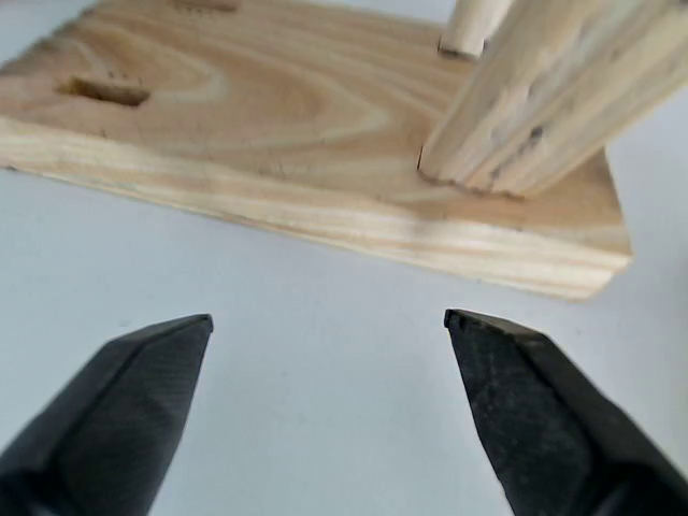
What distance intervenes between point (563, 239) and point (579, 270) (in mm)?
20

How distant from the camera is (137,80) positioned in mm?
165

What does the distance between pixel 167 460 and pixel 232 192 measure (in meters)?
0.112

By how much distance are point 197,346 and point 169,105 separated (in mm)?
129

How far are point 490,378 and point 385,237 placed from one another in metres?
0.087

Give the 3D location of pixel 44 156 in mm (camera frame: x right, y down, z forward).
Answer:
(-142, -64, 158)

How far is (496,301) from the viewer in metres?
0.149

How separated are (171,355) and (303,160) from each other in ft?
0.336

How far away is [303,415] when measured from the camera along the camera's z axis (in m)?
0.116

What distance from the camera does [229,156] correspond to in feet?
0.473

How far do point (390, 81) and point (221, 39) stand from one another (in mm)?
101

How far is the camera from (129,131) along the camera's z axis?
147 millimetres

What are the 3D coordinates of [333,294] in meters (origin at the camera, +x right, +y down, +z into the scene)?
(-0.002, 0.003, 0.145)

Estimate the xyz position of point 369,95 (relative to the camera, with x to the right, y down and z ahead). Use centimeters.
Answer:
(1.7, -10.2, 17.3)

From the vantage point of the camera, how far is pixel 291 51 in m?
0.189

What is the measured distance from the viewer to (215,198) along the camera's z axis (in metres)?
0.156

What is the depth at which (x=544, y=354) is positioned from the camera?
0.215 feet

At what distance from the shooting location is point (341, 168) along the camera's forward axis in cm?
14.5
